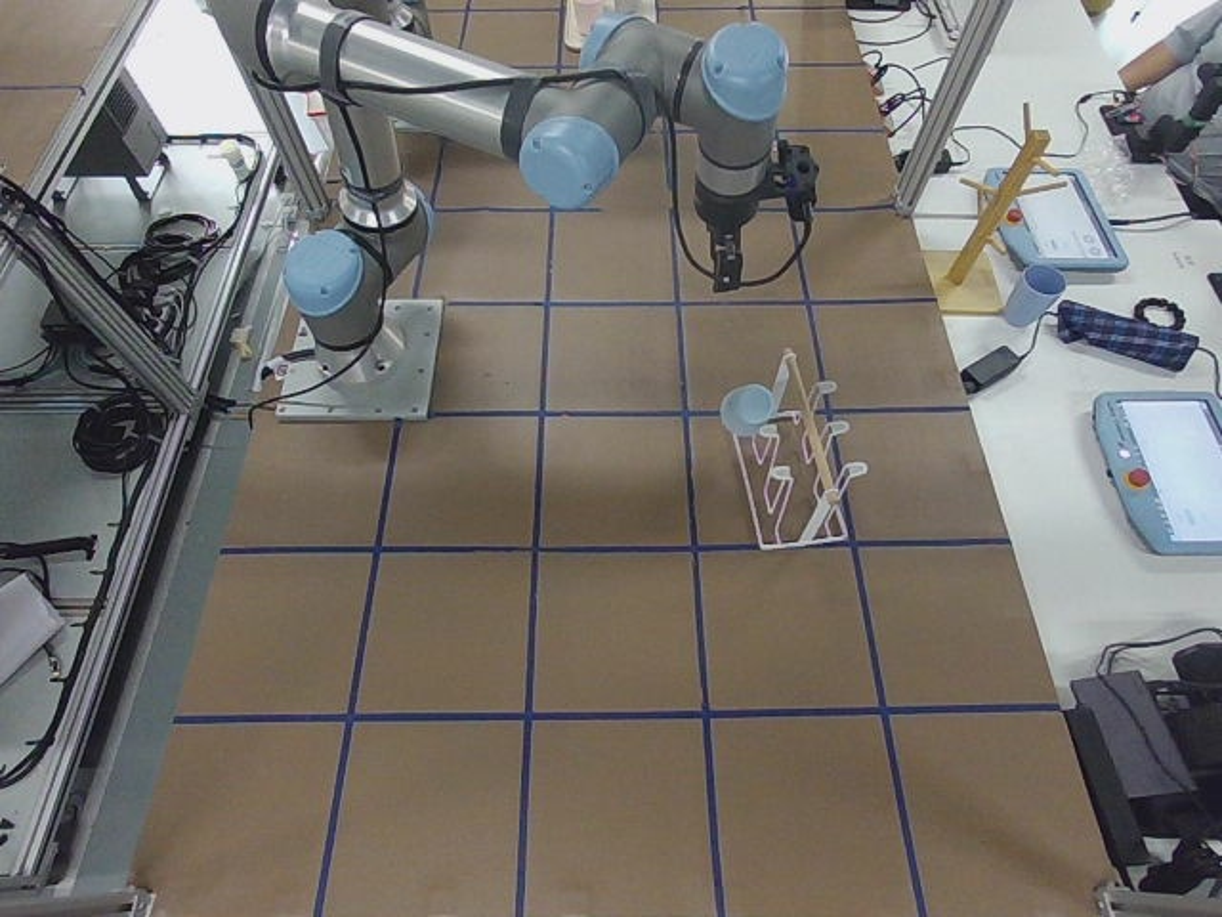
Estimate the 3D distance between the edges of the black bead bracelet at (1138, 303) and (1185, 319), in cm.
8.2
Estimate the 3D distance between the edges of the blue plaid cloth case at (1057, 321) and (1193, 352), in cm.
22.7
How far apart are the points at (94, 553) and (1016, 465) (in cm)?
208.4
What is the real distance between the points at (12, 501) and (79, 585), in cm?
34.1
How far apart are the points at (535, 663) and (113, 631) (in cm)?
129.0
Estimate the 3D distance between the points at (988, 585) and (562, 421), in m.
0.691
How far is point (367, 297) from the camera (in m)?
1.069
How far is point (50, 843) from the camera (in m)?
1.467
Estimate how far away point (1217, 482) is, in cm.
116.4
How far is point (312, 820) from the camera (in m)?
0.885
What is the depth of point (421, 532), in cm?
107.9
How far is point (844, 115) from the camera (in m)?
1.561
